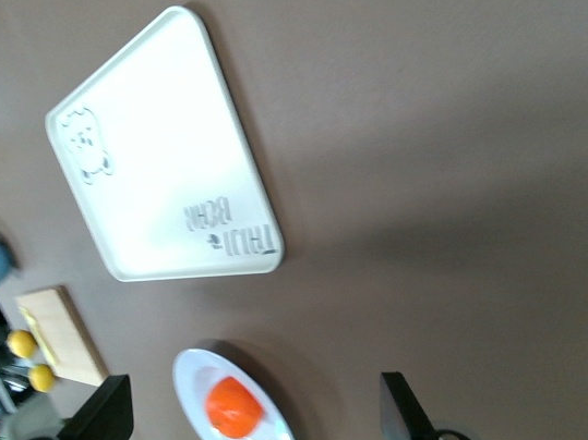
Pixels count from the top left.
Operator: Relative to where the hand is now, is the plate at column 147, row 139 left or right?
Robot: left
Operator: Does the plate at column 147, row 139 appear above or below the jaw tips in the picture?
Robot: above
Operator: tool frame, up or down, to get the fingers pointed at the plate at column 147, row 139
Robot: up
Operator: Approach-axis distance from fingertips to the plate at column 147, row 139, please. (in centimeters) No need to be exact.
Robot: 34 cm
